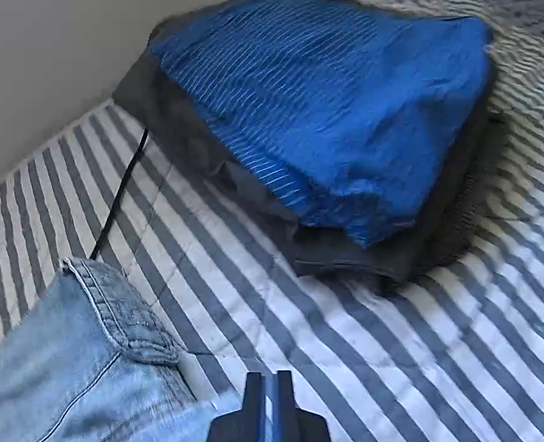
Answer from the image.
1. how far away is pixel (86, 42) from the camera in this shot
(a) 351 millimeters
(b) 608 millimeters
(a)
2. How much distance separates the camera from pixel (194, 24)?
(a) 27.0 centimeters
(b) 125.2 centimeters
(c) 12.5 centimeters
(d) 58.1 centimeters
(a)
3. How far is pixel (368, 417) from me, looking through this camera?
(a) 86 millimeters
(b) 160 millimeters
(b)
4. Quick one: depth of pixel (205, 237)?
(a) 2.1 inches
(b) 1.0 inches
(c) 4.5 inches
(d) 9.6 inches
(d)
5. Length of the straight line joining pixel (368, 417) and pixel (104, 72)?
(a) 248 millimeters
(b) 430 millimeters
(b)
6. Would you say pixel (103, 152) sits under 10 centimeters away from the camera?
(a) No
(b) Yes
(a)
